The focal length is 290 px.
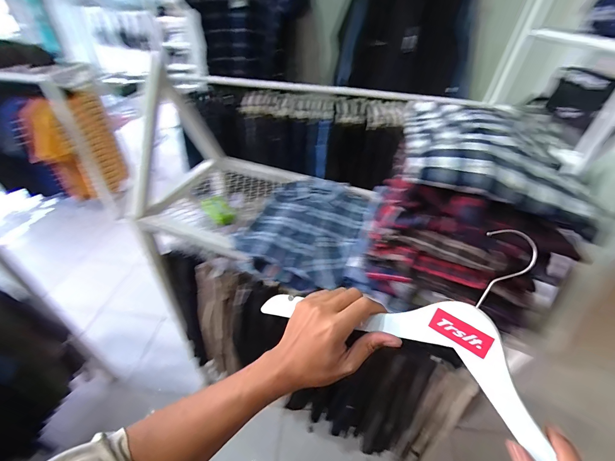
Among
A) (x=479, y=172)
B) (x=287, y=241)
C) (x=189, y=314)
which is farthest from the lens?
(x=189, y=314)

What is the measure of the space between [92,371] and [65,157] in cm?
142.2

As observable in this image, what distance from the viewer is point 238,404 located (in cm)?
31.6

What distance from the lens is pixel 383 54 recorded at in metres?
1.44

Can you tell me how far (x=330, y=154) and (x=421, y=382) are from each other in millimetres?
1007

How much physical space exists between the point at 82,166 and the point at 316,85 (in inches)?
68.05

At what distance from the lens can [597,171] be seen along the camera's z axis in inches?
19.75

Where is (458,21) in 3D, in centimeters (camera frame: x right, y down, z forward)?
(68.5, -94.9, 129.7)

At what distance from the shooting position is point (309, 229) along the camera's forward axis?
27.09 inches

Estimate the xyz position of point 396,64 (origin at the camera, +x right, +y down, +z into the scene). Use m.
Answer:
(0.450, -0.840, 1.450)

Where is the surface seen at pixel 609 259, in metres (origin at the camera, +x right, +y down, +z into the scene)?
(1.086, 0.104, 1.031)

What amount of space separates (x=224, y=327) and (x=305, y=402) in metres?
0.38

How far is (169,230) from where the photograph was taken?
0.77 m

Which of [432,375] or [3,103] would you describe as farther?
[3,103]

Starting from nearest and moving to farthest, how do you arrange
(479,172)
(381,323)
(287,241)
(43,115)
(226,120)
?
(381,323)
(479,172)
(287,241)
(226,120)
(43,115)

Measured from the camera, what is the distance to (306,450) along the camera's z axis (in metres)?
1.26

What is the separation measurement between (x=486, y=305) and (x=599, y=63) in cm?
145.6

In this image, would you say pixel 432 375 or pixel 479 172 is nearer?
pixel 479 172

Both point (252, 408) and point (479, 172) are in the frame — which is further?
point (479, 172)

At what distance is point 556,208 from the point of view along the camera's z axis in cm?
35.7

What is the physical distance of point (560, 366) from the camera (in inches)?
61.96

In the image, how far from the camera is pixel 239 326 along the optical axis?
829 millimetres

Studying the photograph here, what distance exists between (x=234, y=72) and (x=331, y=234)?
113.5 centimetres
